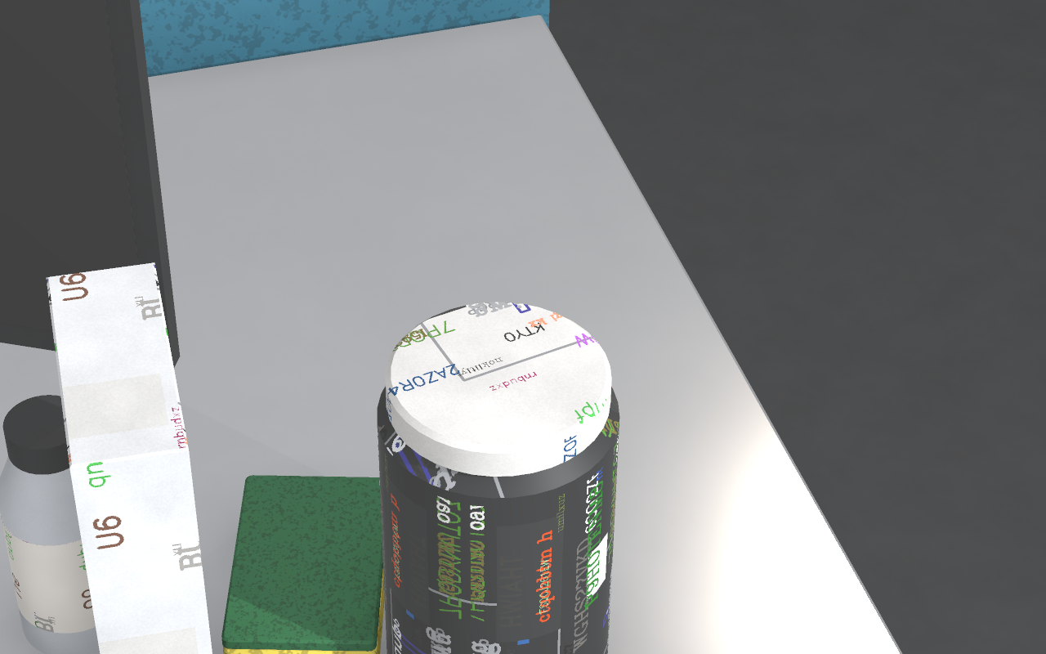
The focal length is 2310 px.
| the bottle at (45, 530) z-depth (m) | 0.872 |
| direct distance the spot at pixel (817, 279)–the bottle at (45, 530) (m) | 1.756 |
| the jar at (498, 485) range from camera (m) | 0.802 |
